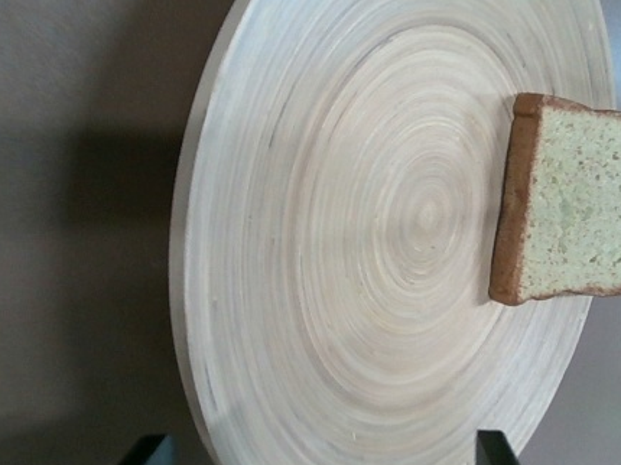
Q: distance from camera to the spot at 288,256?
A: In camera coordinates, the spot at 288,256 has a depth of 8.1 inches.
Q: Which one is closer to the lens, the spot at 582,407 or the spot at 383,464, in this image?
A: Depth-wise, of the spot at 582,407 and the spot at 383,464, the nearer is the spot at 383,464.
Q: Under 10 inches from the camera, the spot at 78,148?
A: Yep.
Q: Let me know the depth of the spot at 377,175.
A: Relative to the camera, the spot at 377,175 sits at a depth of 9.5 inches.
